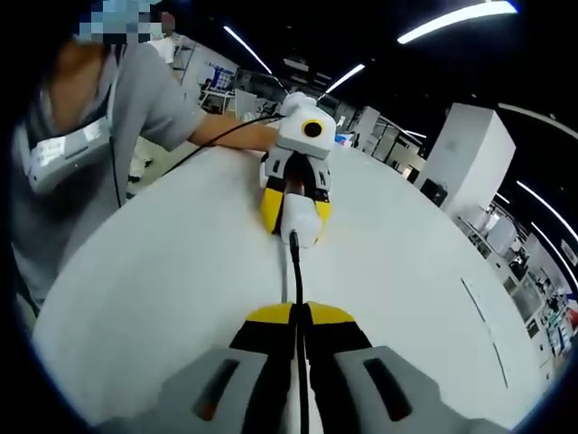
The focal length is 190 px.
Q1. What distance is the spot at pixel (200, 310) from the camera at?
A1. 0.102 m.

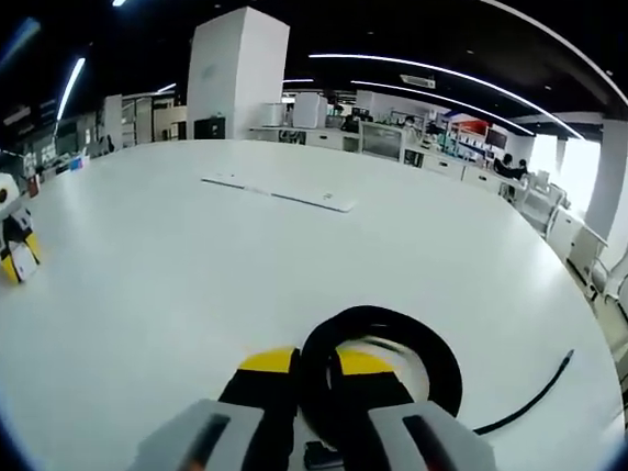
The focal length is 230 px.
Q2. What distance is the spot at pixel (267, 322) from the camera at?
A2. 0.141 m.

